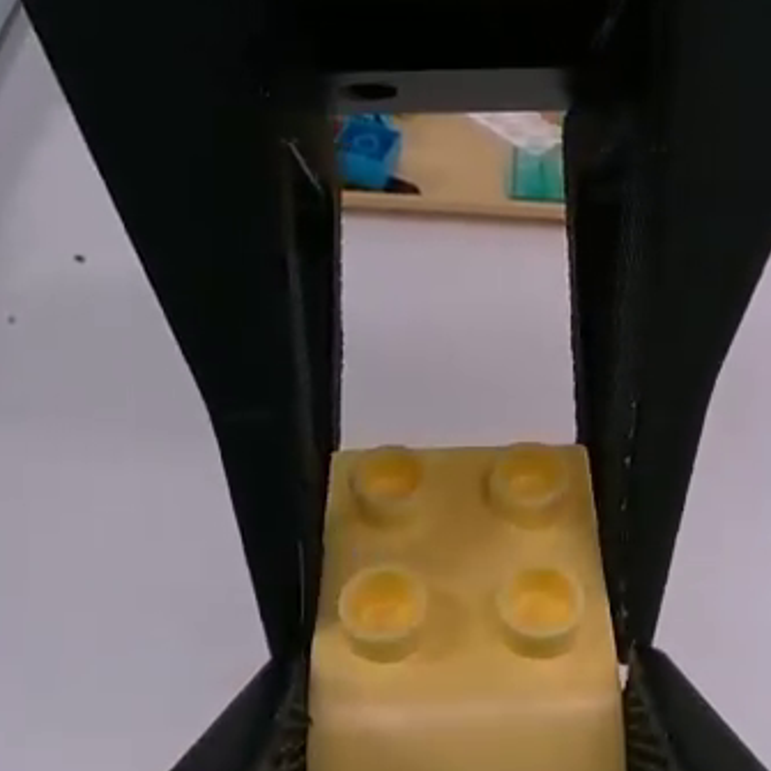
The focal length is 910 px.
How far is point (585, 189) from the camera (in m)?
0.128
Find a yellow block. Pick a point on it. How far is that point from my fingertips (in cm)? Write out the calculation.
Where the fingertips would meet: pixel (471, 704), depth ≈ 9.5 cm
Yellow block: pixel (466, 686), depth ≈ 8.9 cm
Forward = object depth - fingertip depth = 8.9 - 9.5 = -0.6 cm
Right of the fingertips ≈ -0.1 cm
Down from the fingertips ≈ -0.4 cm
Total distance = √(forward² + right² + down²) = √((-0.6)² + (-0.1)² + (-0.4)²) = 0.7 cm
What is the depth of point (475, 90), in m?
0.127
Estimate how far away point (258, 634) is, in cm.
34.3
